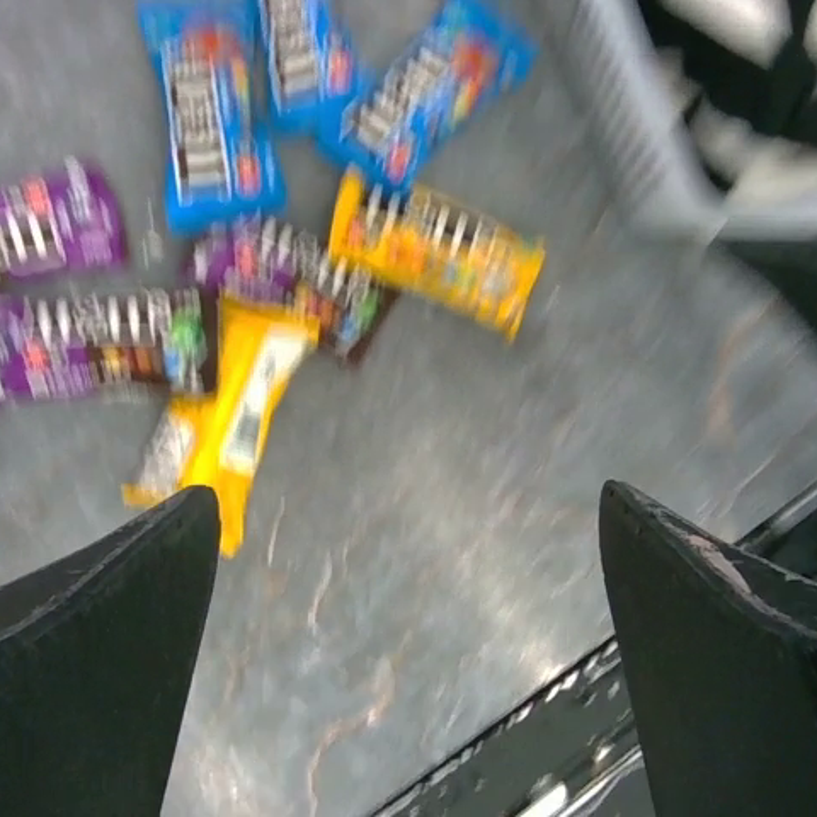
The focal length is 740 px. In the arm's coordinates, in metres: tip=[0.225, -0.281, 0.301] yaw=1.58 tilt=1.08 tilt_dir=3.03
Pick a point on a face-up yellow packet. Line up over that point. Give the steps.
Face-up yellow packet: at (205, 446)
Going straight down, the gripper lands at: (302, 532)
Offset right in the image ≈ -0.053 m
Offset up in the image ≈ 0.043 m
Image right, in the arm's axes = (cos(yaw), sin(yaw)) = (cos(1.58), sin(1.58)) = (-0.009, 1.000)
Image up, in the arm's axes = (-sin(yaw), cos(yaw)) = (-1.000, -0.009)
Move = offset right · image right + offset up · image up = -0.053 · (-0.009, 1.000) + 0.043 · (-1.000, -0.009) = (-0.043, -0.053) m
Target = tip + move = (0.225, -0.281) + (-0.043, -0.053) = (0.182, -0.334) m
Distance to move = √((-0.043)² + (-0.053)²) = 0.068 m
Lined up to begin with (within 0.02 m)? 0.068 ≥ 0.02, so no
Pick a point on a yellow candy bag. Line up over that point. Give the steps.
Yellow candy bag: at (426, 242)
Going straight down, the gripper lands at: (302, 532)
Offset right in the image ≈ 0.064 m
Offset up in the image ≈ 0.161 m
Image right, in the arm's axes = (cos(yaw), sin(yaw)) = (cos(1.58), sin(1.58)) = (-0.009, 1.000)
Image up, in the arm's axes = (-sin(yaw), cos(yaw)) = (-1.000, -0.009)
Move = offset right · image right + offset up · image up = 0.064 · (-0.009, 1.000) + 0.161 · (-1.000, -0.009) = (-0.162, 0.063) m
Target = tip + move = (0.225, -0.281) + (-0.162, 0.063) = (0.063, -0.218) m
Distance to move = √((-0.162)² + 0.063²) = 0.174 m
Lined up to begin with (within 0.02 m)? 0.174 ≥ 0.02, so no
